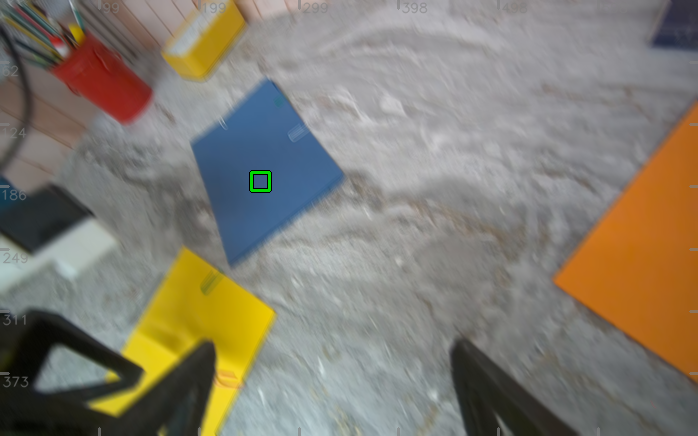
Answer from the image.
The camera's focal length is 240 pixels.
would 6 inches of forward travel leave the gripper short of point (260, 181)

yes

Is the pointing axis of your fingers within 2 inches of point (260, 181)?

no

